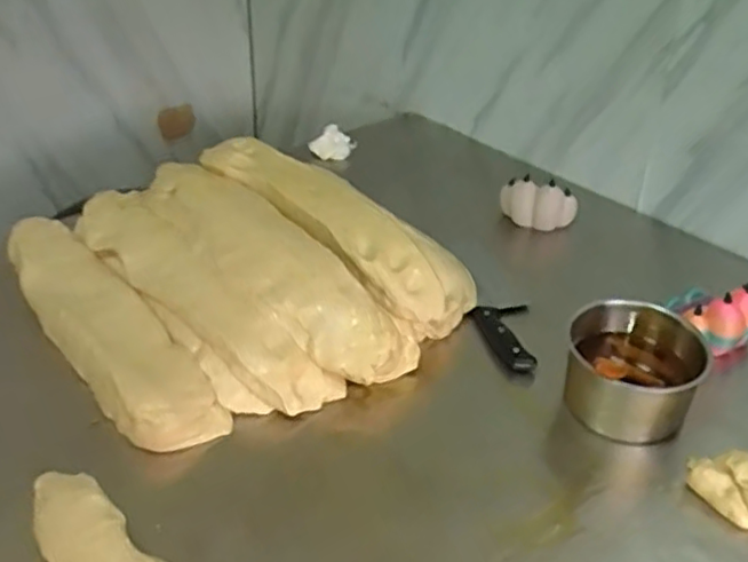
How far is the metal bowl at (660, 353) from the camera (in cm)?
86.6
